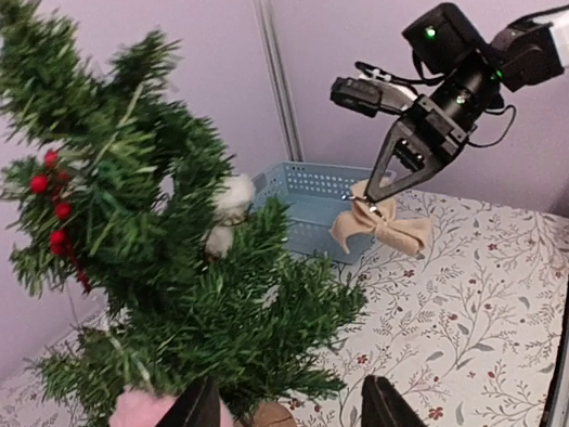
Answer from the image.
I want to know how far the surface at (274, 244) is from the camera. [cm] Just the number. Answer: 27.3
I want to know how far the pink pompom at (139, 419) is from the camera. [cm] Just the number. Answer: 14.0
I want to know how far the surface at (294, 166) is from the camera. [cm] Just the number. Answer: 83.3
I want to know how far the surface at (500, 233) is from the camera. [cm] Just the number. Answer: 59.0
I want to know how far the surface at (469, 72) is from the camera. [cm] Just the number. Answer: 34.0
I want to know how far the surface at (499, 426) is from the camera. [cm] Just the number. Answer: 31.3
